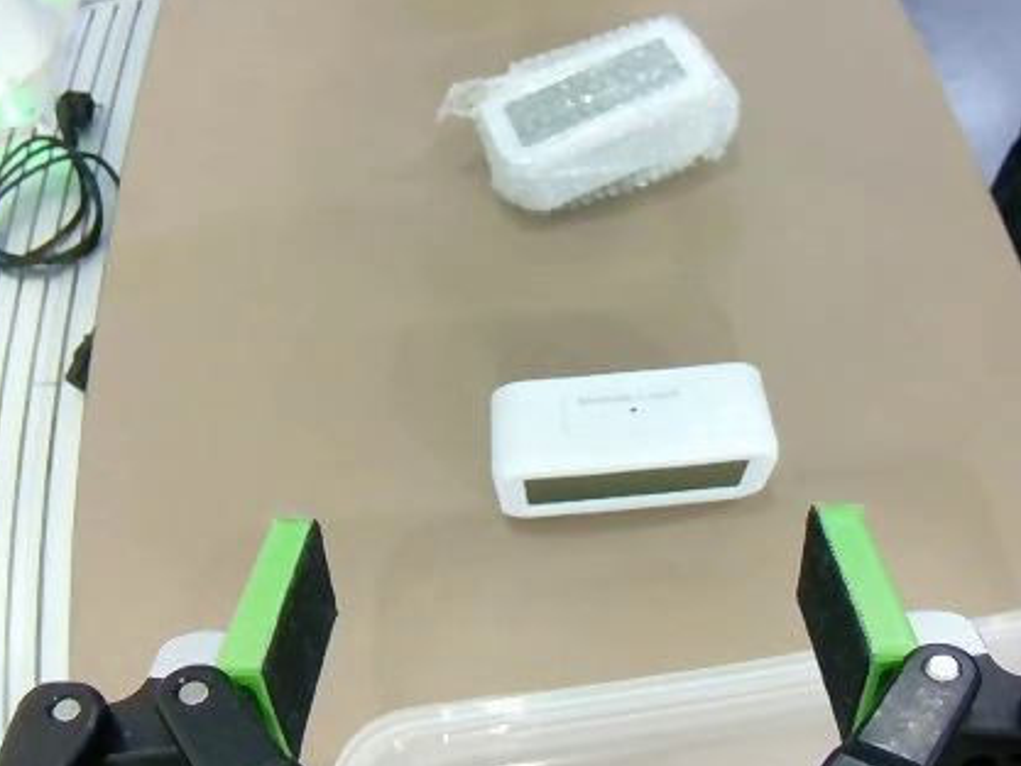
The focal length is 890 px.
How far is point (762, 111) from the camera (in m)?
0.595
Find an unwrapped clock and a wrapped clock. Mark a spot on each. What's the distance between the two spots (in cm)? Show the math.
Unwrapped clock: at (635, 436), depth ≈ 40.5 cm
Wrapped clock: at (601, 111), depth ≈ 51.8 cm
Offset in the image plane ≈ 17.2 cm
Depth offset = 51.8 - 40.5 = 11.3 cm
Distance = √(offset in the image plane² + depth offset²) = √(17.2² + 11.3²) = 20.6 cm
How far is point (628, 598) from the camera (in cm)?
43.5
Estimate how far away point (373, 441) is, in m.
0.483
